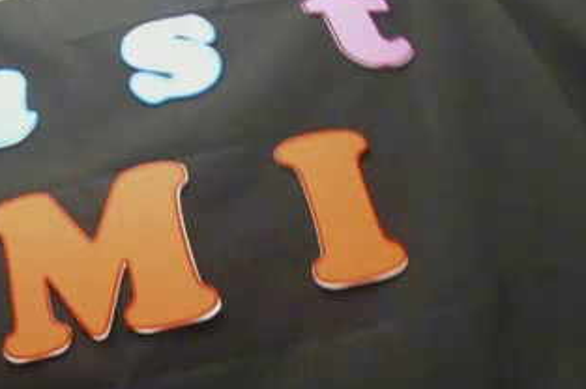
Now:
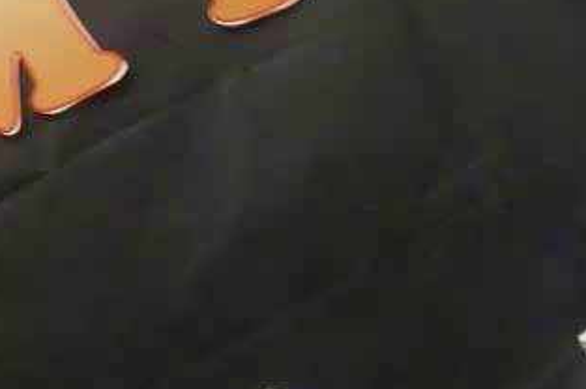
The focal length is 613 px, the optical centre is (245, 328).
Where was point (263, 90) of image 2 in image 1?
[338, 356]
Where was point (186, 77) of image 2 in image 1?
[273, 328]
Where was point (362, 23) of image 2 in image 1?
[453, 307]
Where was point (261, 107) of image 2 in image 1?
[332, 372]
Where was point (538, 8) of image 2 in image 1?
out of view
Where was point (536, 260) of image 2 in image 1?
out of view
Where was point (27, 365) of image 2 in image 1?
out of view
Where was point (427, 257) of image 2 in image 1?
out of view
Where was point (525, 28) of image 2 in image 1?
out of view
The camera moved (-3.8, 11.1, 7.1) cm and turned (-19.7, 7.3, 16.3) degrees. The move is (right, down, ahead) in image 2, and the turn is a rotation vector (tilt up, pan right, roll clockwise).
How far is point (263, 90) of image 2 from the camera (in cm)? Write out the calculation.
In image 1: (338, 356)
Lens distortion: too large to triangulate
Estimated depth ≈ 86.3 cm
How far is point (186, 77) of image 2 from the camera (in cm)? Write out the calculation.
In image 1: (273, 328)
Lens distortion: too large to triangulate
Estimated depth ≈ 85.2 cm
